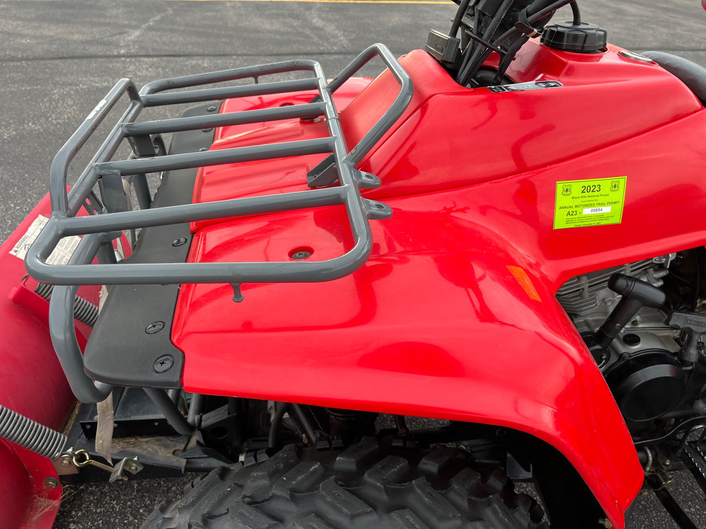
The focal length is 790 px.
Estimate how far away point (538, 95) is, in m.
0.94
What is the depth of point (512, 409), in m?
0.80
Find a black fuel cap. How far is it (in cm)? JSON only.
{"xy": [575, 37], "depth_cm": 100.6}
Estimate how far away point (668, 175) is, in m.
0.95
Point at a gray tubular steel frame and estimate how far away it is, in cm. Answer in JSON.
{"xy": [211, 210], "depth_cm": 77.3}
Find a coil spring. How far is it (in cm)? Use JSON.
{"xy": [79, 305], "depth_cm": 106.7}
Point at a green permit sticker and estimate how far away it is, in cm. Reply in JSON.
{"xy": [589, 202], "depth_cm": 95.2}
